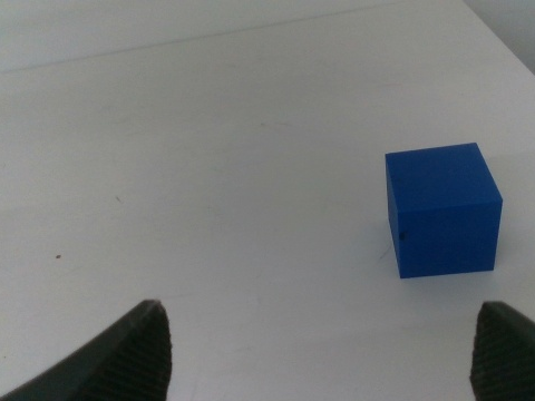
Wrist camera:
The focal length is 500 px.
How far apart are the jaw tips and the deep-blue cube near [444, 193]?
Approximately 154 mm.
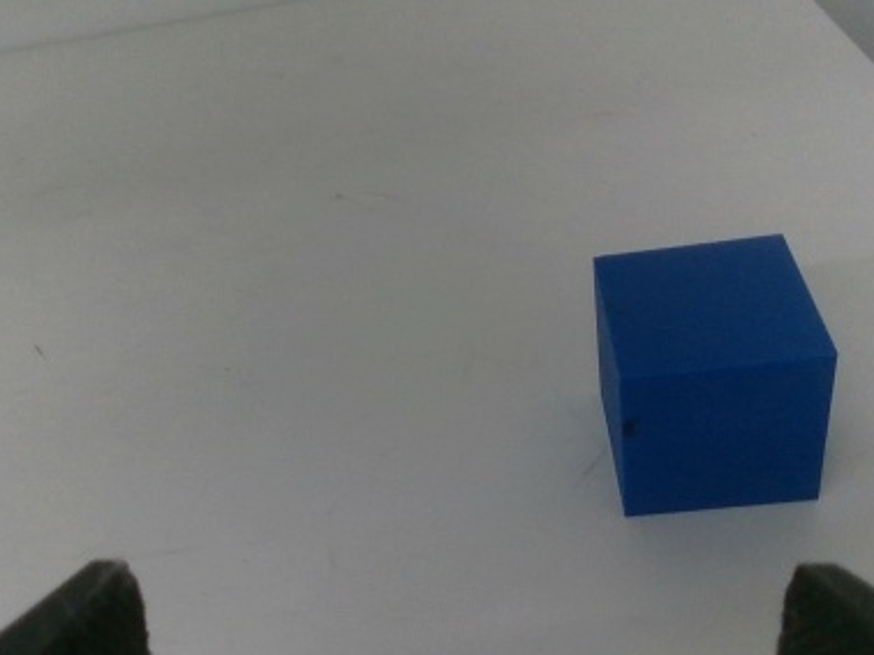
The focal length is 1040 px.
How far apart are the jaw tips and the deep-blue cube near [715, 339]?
Approximately 153 mm.
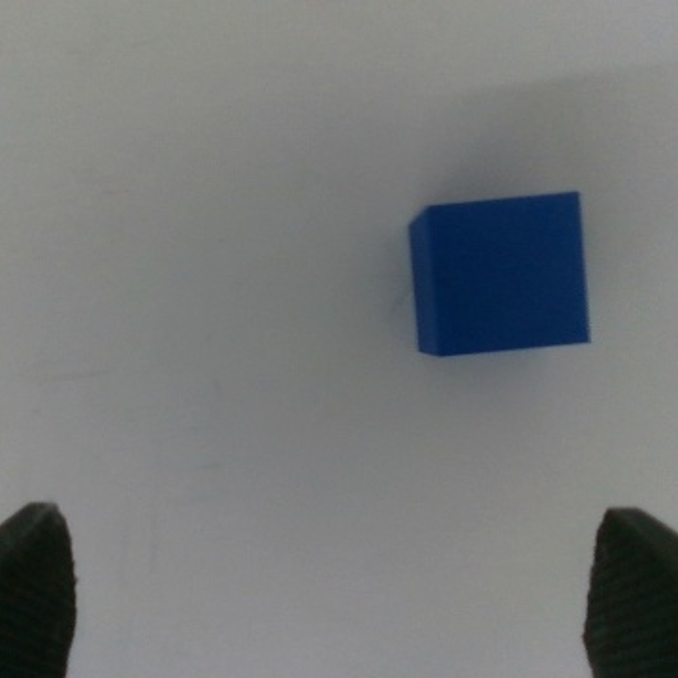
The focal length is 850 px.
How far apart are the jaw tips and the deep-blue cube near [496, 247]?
Approximately 173 mm.
